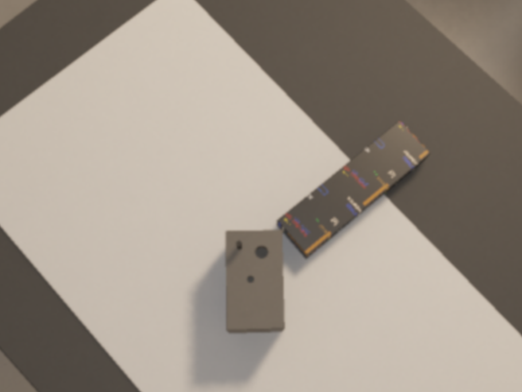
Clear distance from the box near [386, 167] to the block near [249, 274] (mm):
8
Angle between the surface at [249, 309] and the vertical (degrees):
90
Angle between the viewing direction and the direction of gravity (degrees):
17
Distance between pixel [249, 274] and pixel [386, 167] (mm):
180
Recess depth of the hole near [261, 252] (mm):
10
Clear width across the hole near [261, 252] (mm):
12
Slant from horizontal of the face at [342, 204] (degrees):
0
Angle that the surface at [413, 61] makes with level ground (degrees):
0
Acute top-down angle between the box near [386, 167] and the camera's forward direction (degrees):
50
